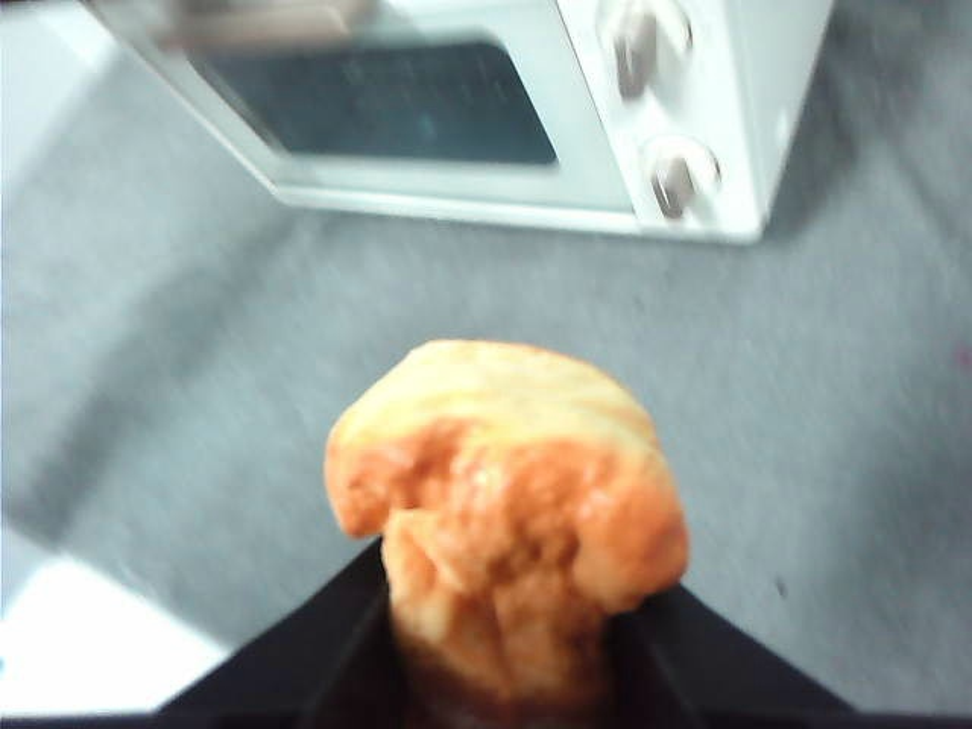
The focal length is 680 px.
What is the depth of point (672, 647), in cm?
7.6
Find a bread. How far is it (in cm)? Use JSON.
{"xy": [508, 509], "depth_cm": 7.7}
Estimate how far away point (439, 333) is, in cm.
44.0
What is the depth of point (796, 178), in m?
0.39
